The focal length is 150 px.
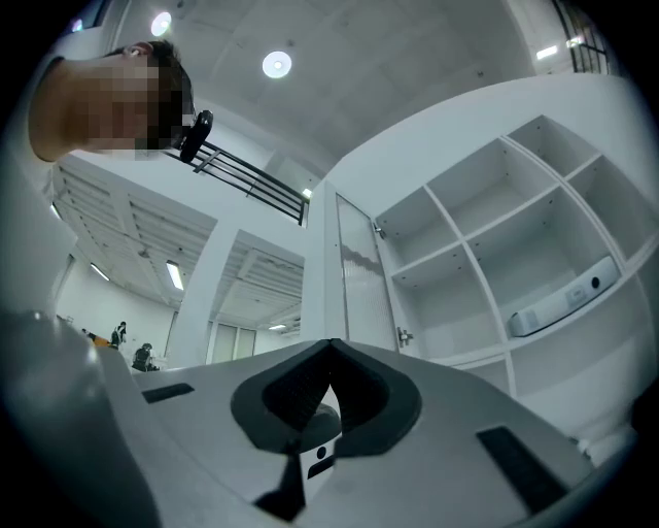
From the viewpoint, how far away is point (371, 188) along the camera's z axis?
127.2 centimetres

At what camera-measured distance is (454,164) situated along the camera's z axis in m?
0.466

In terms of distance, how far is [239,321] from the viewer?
16.791 feet

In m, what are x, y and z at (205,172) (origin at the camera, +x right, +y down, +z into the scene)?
(-1.557, -1.149, 1.463)

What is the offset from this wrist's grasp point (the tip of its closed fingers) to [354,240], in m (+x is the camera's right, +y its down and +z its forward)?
(0.087, -0.132, 0.395)

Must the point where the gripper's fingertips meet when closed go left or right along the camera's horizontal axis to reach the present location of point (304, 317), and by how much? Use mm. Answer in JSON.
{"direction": "left", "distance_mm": 232}

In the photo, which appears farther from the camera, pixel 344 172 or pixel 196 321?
pixel 344 172

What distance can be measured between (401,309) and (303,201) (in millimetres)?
2424

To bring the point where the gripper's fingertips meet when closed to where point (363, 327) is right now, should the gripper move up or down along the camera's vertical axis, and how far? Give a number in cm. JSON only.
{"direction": "down", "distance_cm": 9.6}

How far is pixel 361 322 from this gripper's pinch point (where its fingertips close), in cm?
27.4

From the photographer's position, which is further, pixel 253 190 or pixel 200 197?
pixel 253 190

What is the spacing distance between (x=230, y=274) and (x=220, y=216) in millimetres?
1430

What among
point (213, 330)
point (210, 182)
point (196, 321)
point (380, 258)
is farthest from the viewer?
point (213, 330)

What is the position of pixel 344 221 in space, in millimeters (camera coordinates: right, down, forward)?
(48, -147, 512)

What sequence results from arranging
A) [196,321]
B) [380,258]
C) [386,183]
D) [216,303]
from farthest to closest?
[216,303], [386,183], [196,321], [380,258]

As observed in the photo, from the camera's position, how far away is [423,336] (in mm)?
573

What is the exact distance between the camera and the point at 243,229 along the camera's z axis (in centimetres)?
138.3

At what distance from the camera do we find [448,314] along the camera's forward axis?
53.2cm

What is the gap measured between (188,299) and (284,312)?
357.7 centimetres

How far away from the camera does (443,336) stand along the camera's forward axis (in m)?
0.518

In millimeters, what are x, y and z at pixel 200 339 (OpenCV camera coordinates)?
(-890, 513, 820)

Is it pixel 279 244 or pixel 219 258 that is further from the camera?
pixel 279 244

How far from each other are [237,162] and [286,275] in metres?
1.952

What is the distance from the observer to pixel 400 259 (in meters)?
0.755

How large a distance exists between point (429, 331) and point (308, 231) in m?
1.728

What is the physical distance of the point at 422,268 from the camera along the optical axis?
1.648 ft

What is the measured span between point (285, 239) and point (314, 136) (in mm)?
3749
